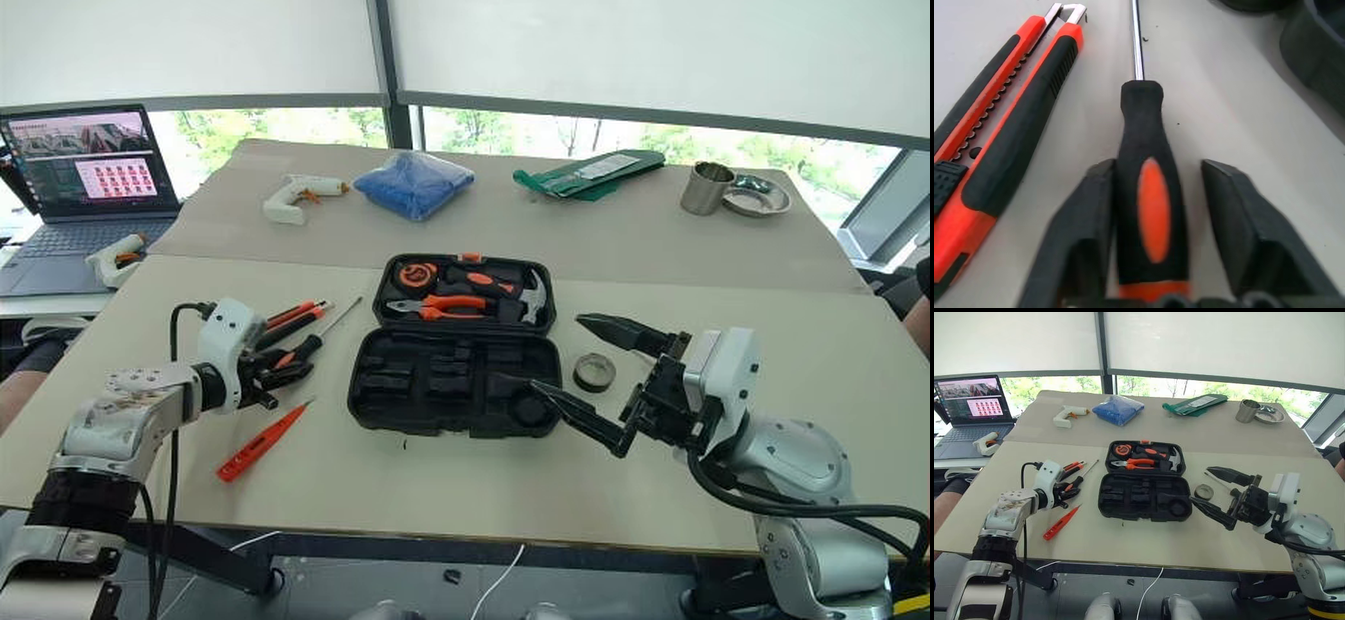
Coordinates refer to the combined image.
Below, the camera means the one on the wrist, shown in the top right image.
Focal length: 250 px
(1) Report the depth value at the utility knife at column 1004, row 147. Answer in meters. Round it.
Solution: approx. 0.09 m
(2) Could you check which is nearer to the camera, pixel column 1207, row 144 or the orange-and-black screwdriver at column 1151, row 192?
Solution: the orange-and-black screwdriver at column 1151, row 192
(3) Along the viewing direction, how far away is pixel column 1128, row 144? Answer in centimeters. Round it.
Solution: approx. 9 cm
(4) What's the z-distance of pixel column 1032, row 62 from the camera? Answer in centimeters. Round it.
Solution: approx. 12 cm
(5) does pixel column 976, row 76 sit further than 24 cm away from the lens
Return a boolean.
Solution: false
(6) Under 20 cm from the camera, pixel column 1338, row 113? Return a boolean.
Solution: true
